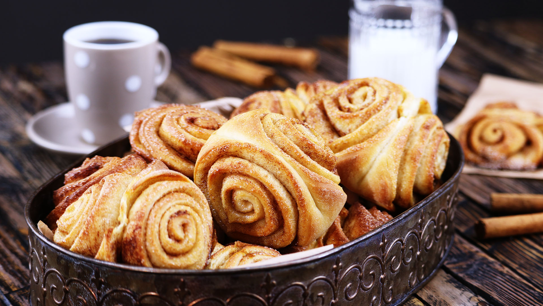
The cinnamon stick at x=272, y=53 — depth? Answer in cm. 98.3
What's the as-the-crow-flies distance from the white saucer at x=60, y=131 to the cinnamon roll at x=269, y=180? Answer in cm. 33.5
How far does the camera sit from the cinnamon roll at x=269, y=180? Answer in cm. 51.3
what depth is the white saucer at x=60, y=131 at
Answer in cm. 78.2
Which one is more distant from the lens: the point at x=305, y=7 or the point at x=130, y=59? point at x=305, y=7
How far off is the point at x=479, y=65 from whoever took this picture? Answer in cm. 99.9
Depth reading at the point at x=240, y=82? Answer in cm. 93.4
